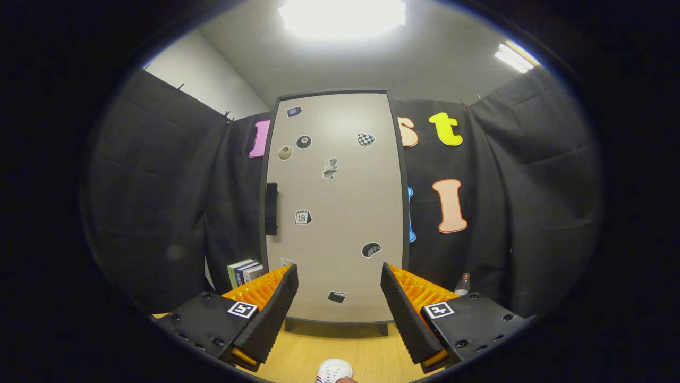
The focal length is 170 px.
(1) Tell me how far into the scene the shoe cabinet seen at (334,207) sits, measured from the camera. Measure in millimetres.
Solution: Approximately 414 millimetres.
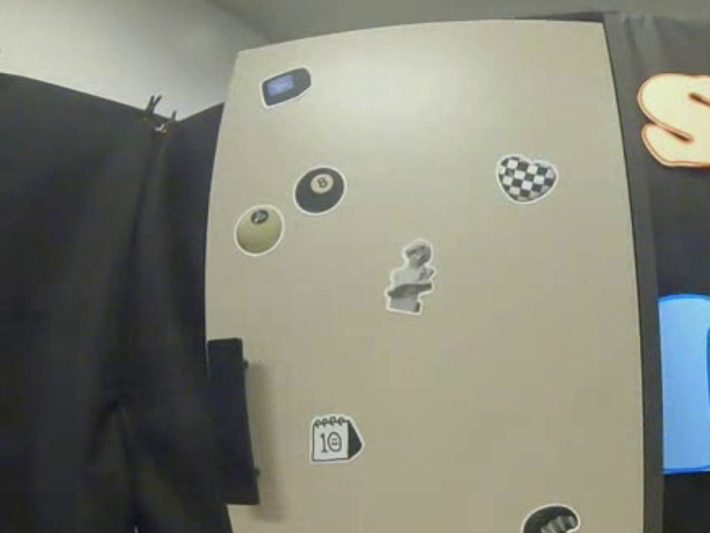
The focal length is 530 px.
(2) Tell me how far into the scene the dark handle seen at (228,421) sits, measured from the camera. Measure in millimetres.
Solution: Approximately 393 millimetres.
